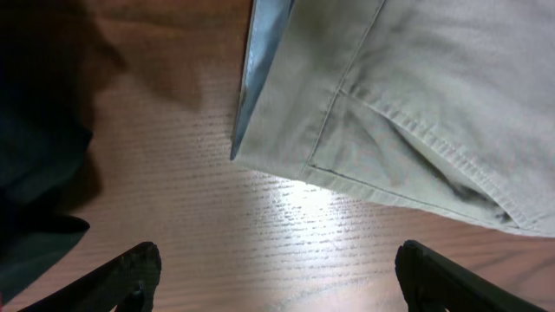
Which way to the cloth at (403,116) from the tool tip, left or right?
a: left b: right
b
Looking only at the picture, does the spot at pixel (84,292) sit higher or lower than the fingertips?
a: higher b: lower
b
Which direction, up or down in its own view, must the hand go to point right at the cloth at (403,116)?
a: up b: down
a
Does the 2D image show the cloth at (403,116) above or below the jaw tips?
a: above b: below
a
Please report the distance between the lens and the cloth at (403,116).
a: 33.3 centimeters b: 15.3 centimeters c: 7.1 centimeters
b
